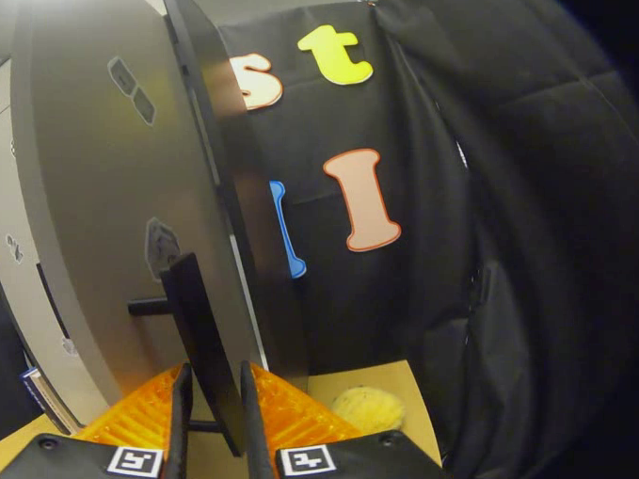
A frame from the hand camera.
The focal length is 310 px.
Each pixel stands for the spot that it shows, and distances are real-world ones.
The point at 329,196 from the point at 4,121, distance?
Just about 84.2 cm.

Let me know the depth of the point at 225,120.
Maybe 33.4 cm.

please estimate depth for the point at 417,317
It's about 96.8 cm away.

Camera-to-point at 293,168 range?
Its depth is about 87.5 cm.

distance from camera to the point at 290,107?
It's roughly 85.1 cm from the lens.

